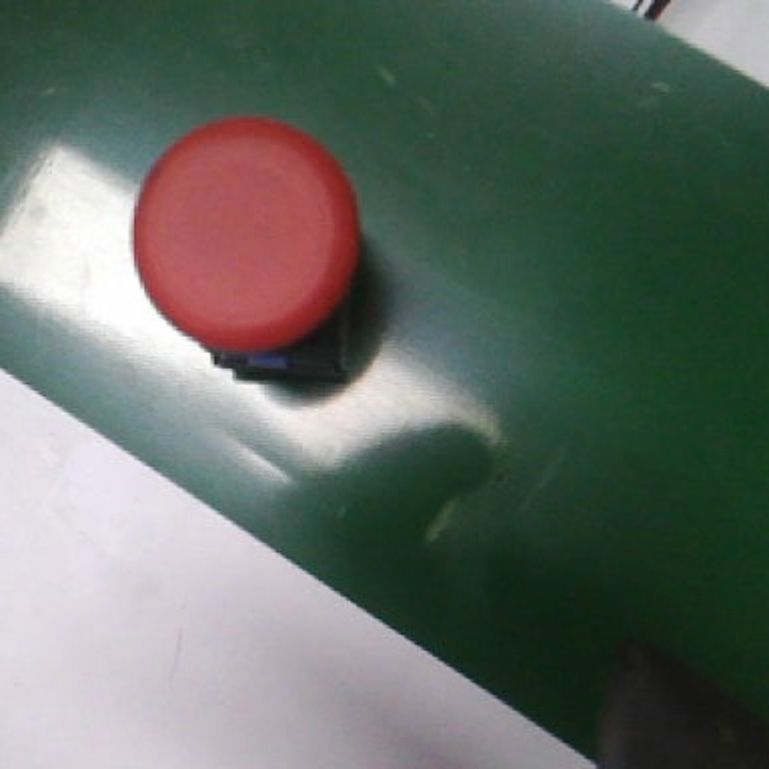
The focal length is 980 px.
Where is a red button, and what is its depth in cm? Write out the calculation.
Pixel: (245, 229)
Edges: (247, 119), (247, 351)
Apparent size = 351 - 119 = 232 px
True size ≈ 3.7 cm
Distance = focal length · true size / apparent size = 980 · 3.7 / 232 = 15.6 cm
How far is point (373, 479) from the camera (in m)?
0.23
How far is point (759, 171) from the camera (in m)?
0.22
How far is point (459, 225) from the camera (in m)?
0.23
